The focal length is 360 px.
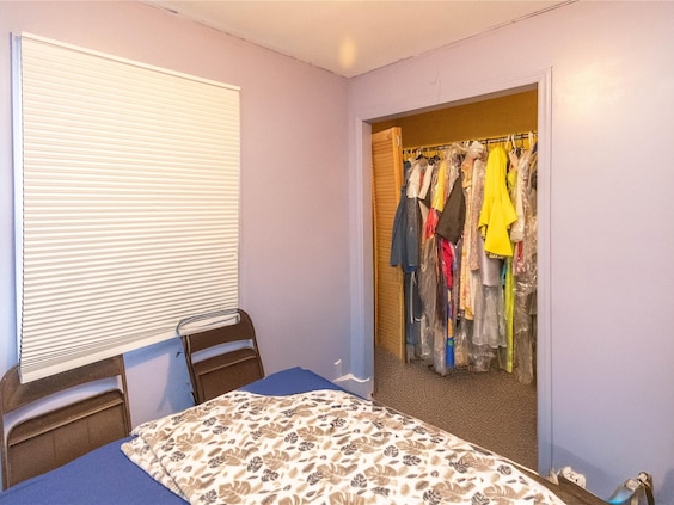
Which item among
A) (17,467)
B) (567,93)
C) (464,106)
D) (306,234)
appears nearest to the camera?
(17,467)

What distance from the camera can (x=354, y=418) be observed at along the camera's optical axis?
4.17 feet

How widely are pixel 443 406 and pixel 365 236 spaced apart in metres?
1.35

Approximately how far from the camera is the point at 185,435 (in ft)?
3.98

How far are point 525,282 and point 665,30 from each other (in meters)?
1.49

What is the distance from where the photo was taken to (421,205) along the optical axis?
2.96m

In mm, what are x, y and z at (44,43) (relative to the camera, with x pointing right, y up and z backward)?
(-1089, 781, -1381)

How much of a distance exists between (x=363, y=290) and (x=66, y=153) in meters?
1.91

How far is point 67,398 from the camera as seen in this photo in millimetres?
1551

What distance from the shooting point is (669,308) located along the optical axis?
1449 millimetres

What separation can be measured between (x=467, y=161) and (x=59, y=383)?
8.77ft

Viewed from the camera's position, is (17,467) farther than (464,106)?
No

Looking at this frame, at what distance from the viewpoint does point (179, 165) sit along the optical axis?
1.78 m

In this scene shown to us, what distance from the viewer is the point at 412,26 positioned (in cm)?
187

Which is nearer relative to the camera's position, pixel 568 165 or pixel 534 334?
pixel 568 165

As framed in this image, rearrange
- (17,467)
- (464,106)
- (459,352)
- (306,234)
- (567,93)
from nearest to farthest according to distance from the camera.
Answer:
(17,467) → (567,93) → (306,234) → (459,352) → (464,106)

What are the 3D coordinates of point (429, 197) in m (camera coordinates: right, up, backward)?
(0.77, 0.45, -2.96)

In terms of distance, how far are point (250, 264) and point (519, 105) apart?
8.62ft

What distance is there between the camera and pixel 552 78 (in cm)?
170

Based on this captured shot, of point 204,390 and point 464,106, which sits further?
point 464,106

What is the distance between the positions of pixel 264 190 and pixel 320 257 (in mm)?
622

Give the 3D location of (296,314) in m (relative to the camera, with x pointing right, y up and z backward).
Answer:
(-0.26, -0.41, -2.41)

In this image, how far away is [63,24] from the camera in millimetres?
1477
